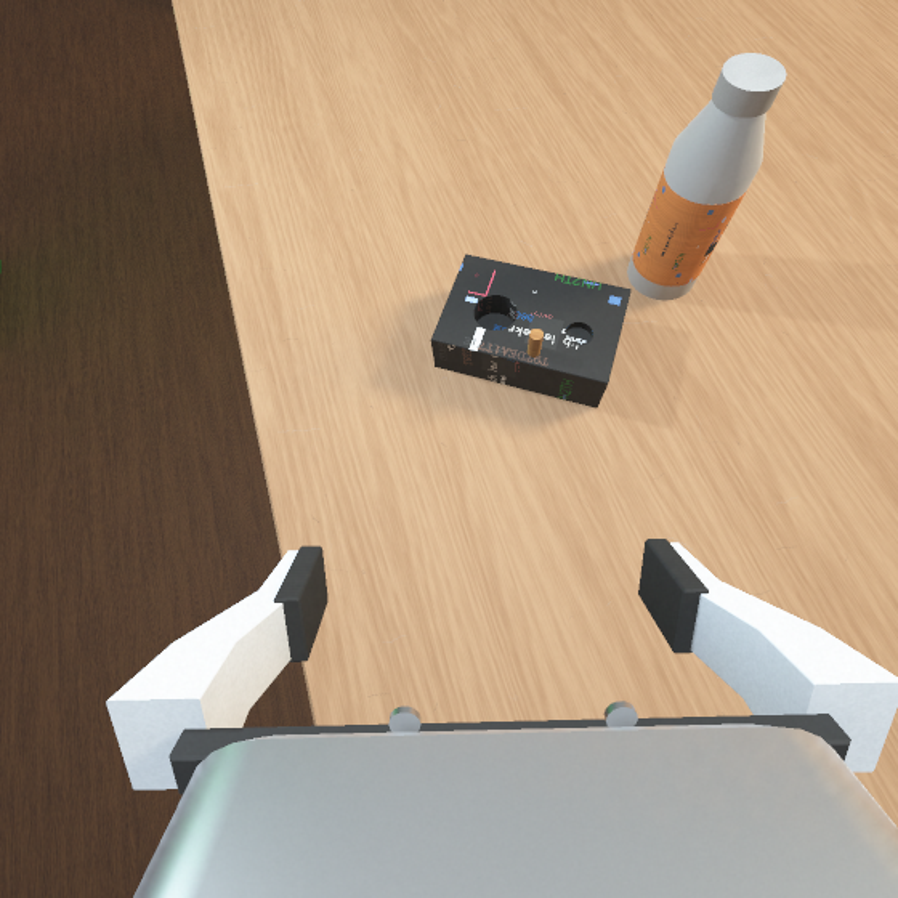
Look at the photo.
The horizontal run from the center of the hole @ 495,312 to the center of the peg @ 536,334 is 0.04 metres.
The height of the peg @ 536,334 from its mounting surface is 0.02 metres.
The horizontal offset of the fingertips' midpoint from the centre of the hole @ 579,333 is 0.18 metres.
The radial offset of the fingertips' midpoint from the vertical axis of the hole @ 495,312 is 0.19 metres.
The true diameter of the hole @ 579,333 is 0.02 metres.
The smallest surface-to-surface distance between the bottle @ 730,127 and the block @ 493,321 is 0.03 metres.
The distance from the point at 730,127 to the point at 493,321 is 0.17 metres.
